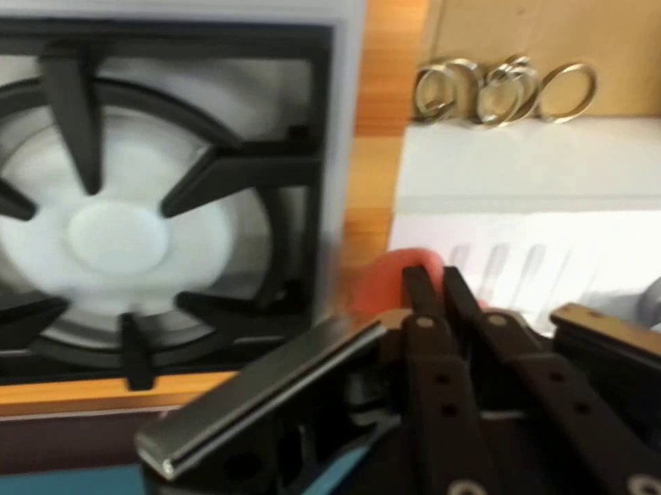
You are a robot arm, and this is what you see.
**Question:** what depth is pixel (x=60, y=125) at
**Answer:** Approximately 138 millimeters.

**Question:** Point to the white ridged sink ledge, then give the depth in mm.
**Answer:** (x=589, y=240), 218 millimeters

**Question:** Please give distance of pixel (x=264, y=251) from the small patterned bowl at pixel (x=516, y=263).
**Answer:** This image doesn't seem to have a small patterned bowl in it.

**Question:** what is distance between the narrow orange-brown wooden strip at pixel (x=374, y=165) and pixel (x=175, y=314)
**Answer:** They're about 93 millimeters apart.

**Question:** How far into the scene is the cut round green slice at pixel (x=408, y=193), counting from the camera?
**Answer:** This photo doesn't show any cut round green slice.

